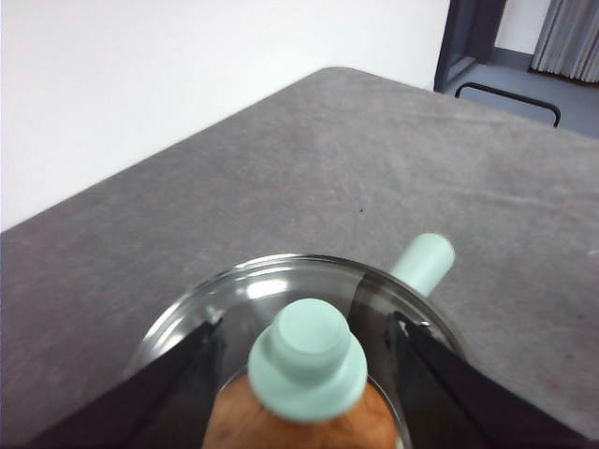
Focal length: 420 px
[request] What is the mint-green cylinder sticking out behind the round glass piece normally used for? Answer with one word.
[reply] Holding
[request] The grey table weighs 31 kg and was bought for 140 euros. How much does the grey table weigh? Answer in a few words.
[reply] 31 kg
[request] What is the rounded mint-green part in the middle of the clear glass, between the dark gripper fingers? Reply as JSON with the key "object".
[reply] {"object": "lid knob"}
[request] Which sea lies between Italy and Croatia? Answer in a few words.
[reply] The Adriatic Sea
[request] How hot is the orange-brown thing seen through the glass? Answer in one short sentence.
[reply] The photo can't show how hot it is.
[request] What's the camera's distance to the lid at (280, 294)? Roughly is fine.
[reply] ~250 mm
